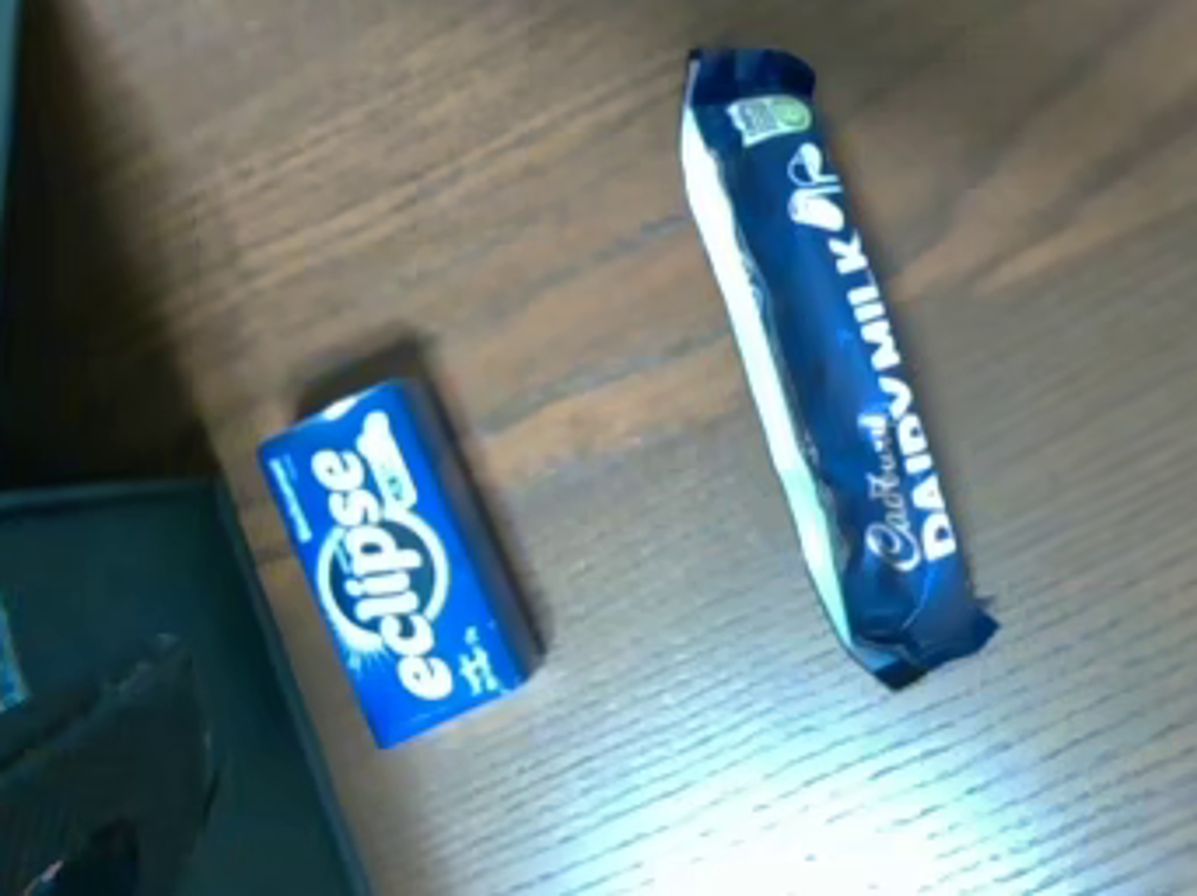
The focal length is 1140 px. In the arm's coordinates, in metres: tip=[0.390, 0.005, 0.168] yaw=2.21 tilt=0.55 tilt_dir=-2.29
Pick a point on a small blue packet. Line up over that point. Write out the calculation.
Small blue packet: pixel (817, 344)
Spot straight below the gripper: (836, 547)
Gap right in the picture ≈ -0.004 m
Gap up in the picture ≈ 0.044 m
Picture right, in the arm's axes = (cos(yaw), sin(yaw)) = (cos(2.21), sin(2.21)) = (-0.597, 0.803)
Picture up, in the arm's axes = (-sin(yaw), cos(yaw)) = (-0.803, -0.597)
Move = gap right · picture right + gap up · picture up = -0.004 · (-0.597, 0.803) + 0.044 · (-0.803, -0.597) = (-0.033, -0.029) m
Target = tip + move = (0.390, 0.005) + (-0.033, -0.029) = (0.357, -0.024) m
Length of the move = √((-0.033)² + (-0.029)²) = 0.044 m
Already lined up (within 0.02 m)? 0.044 ≥ 0.02, so no
